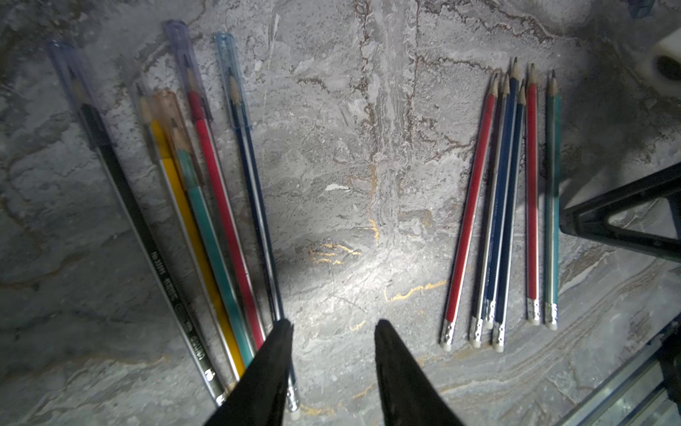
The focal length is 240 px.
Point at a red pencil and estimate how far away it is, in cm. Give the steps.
Location: (488, 116)
Endpoints: (444, 349), (495, 73)
Size in the image = √((495 − 444)² + (349 − 73)²) = 281 px
True size ≈ 18.7 cm
Depth = focal length × true size ÷ size in the image = 240 × 18.7 ÷ 281 = 16.0 cm
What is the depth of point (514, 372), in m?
0.184
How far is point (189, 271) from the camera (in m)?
0.131
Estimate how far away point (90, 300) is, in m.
0.121
